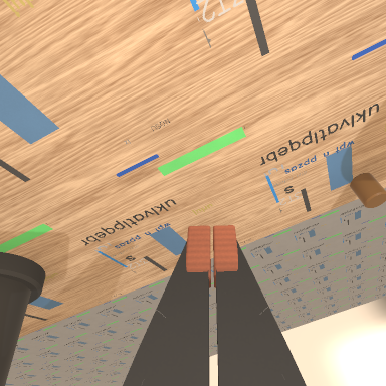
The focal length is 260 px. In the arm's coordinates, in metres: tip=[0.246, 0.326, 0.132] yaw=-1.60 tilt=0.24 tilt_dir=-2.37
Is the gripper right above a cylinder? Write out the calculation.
Cylinder: at (369, 190)
Spot straight below the gripper: (183, 104)
Offset right in the image: about 0.173 m
Offset up in the image: about -0.096 m
Image right, in the arm's axes = (cos(yaw), sin(yaw)) = (cos(-1.60), sin(-1.60)) = (-0.029, -1.000)
Image up, in the arm's axes = (-sin(yaw), cos(yaw)) = (1.000, -0.029)
Move = offset right * image right + offset up * image up = 0.173 * (-0.029, -1.000) + (-0.096) * (1.000, -0.029) = (-0.101, -0.170) m
Goal = tip + move = (0.246, 0.326) + (-0.101, -0.170) = (0.145, 0.156) m
Distance to move = sqrt((-0.101)^2 + (-0.170)^2) = 0.198 m
Lined up (within 0.02 m)? 0.198 >= 0.02, so no
